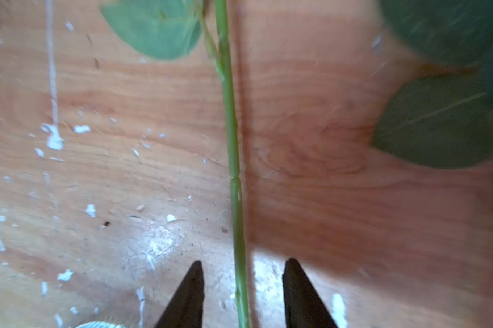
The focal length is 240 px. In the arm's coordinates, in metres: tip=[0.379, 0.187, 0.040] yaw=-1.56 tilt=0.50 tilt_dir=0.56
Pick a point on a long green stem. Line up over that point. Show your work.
Long green stem: at (239, 304)
Spot straight below the gripper: (254, 246)
Gap right in the picture ≈ -0.007 m
Gap up in the picture ≈ -0.027 m
Picture right, in the arm's axes = (cos(yaw), sin(yaw)) = (cos(-1.56), sin(-1.56)) = (0.011, -1.000)
Picture up, in the arm's axes = (-sin(yaw), cos(yaw)) = (1.000, 0.011)
Move = gap right · picture right + gap up · picture up = -0.007 · (0.011, -1.000) + (-0.027) · (1.000, 0.011) = (-0.027, 0.007) m
Goal = tip + move = (0.379, 0.187) + (-0.027, 0.007) = (0.352, 0.194) m
Length of the move = √((-0.027)² + 0.007²) = 0.028 m
Lined up before moving (within 0.02 m)? 0.028 ≥ 0.02, so no
